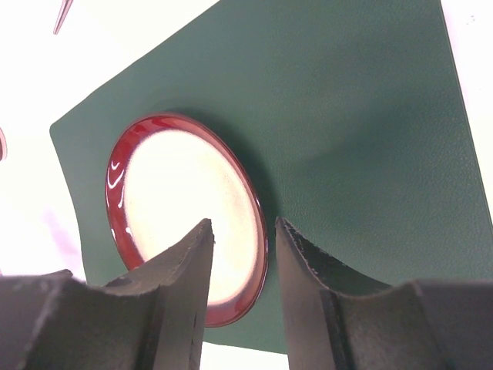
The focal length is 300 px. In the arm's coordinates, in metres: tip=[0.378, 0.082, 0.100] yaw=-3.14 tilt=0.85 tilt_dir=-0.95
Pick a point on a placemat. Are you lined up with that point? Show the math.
Placemat: at (333, 96)
Spot straight below the gripper: (312, 190)
Error right in the picture ≈ 0.012 m
Error up in the picture ≈ 0.065 m
Picture right, in the arm's axes = (cos(yaw), sin(yaw)) = (cos(-3.14), sin(-3.14)) = (-1.000, -0.002)
Picture up, in the arm's axes = (-sin(yaw), cos(yaw)) = (0.002, -1.000)
Move = error right · picture right + error up · picture up = 0.012 · (-1.000, -0.002) + 0.065 · (0.002, -1.000) = (-0.012, -0.065) m
New position = tip + move = (0.378, 0.082) + (-0.012, -0.065) = (0.366, 0.017) m
Distance to move = √((-0.012)² + (-0.065)²) = 0.066 m
Lined up (within 0.02 m)? 0.066 ≥ 0.02, so no
